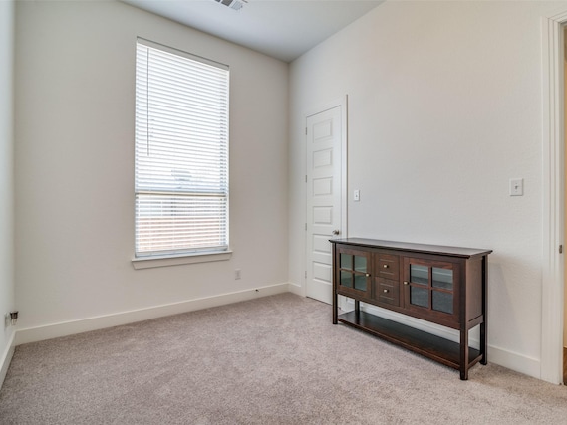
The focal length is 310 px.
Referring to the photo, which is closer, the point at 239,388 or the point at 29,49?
the point at 239,388

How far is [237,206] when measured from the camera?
154 inches

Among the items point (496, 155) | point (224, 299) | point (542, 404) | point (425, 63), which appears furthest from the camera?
point (224, 299)

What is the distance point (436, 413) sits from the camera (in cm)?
174

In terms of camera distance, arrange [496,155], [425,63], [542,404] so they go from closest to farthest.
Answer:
[542,404], [496,155], [425,63]

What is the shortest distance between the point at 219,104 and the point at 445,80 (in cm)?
245

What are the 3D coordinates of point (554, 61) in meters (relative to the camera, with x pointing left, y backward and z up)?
(-1.77, -2.02, 0.99)

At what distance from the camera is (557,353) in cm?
202

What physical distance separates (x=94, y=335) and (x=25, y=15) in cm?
287

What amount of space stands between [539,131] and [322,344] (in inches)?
88.0

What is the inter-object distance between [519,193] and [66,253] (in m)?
3.74

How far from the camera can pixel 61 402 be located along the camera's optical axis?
6.10 ft

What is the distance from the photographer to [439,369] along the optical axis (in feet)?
7.24

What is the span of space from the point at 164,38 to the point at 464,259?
3562 millimetres

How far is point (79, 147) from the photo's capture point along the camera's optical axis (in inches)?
114

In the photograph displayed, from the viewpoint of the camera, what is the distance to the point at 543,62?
6.76ft

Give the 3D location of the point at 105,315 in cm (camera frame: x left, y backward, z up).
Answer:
(174, -303, -100)

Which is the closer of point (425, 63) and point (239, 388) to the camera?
point (239, 388)

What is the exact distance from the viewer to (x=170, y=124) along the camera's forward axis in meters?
3.41

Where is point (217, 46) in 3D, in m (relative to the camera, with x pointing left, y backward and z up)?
(0.79, -3.74, 2.01)

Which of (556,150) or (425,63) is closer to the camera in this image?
(556,150)

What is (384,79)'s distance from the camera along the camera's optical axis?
10.2ft

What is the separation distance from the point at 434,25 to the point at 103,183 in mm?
3360
